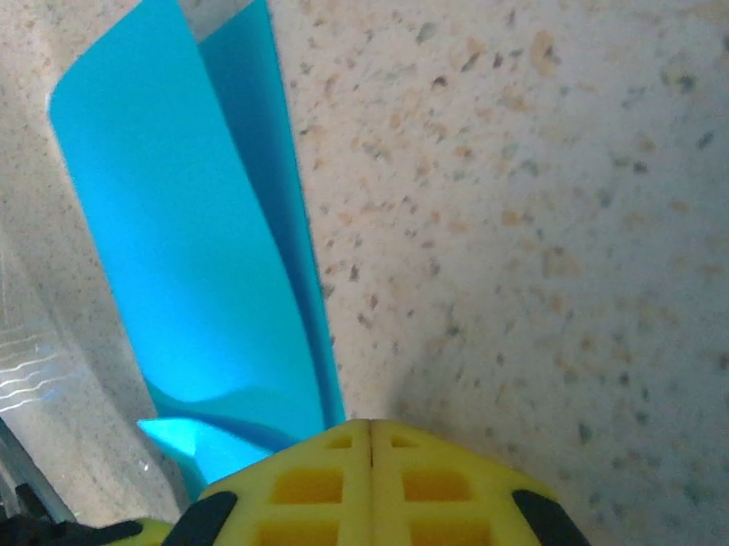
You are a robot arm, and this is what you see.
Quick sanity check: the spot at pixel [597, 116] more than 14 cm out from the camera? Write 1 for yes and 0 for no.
0

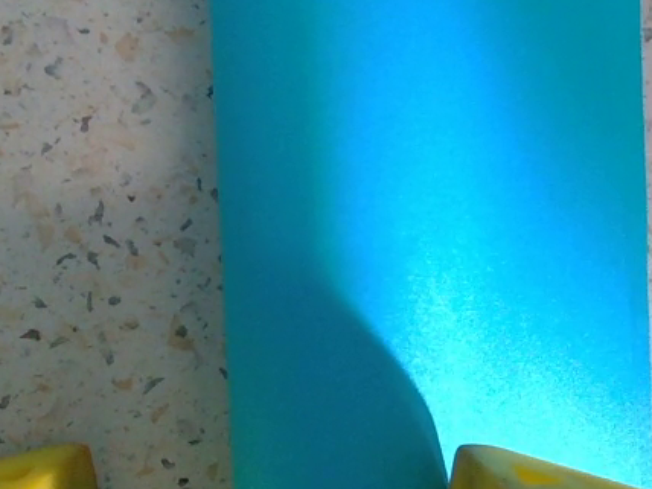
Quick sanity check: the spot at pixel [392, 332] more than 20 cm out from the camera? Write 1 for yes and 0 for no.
0

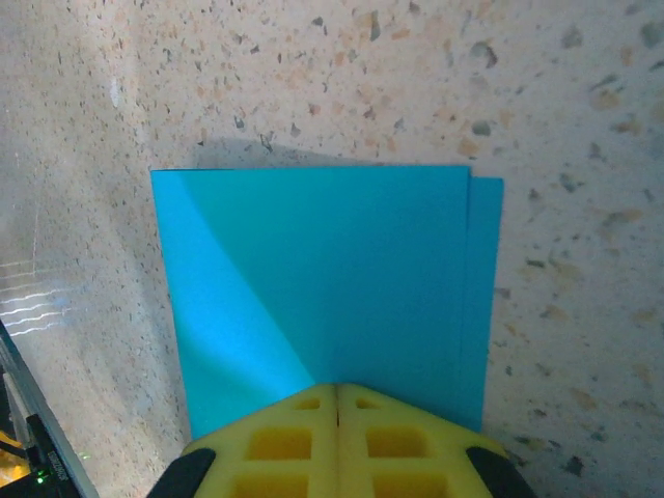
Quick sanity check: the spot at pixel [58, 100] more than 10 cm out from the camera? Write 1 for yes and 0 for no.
1

